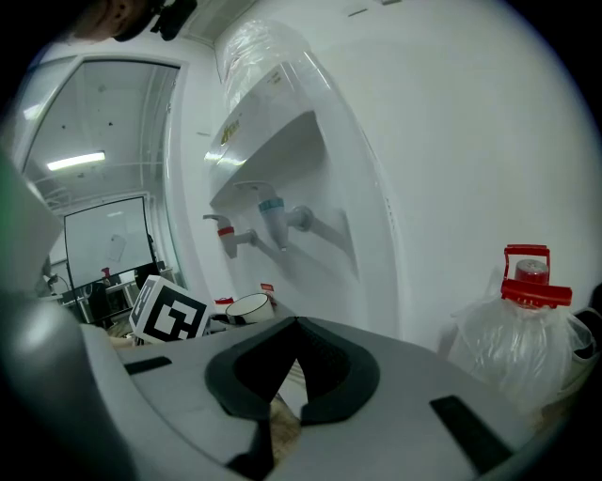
Operator: Report the depth difference of the cup at (247, 307) with respect to pixel (232, 172).
Robot: Roughly 74 mm farther from the camera.
Operator: closer one? pixel (228, 121) / pixel (414, 281)
Robot: Should be pixel (228, 121).
Operator: Quick one: depth of pixel (265, 153)?
Robot: About 138 mm.
Operator: Is the camera more than 400 mm away from pixel (257, 225)? Reply YES or NO.
Robot: NO.
Operator: Estimate, in the real 3D scene, the distance from the cup at (247, 307) to pixel (257, 225).
Robot: Roughly 153 mm.
Operator: How much further away from here is pixel (262, 305) than pixel (353, 165)?
Robot: 117 mm, approximately.
Operator: Pixel (262, 305) from pixel (232, 172), distance?
Robot: Looks like 204 mm.
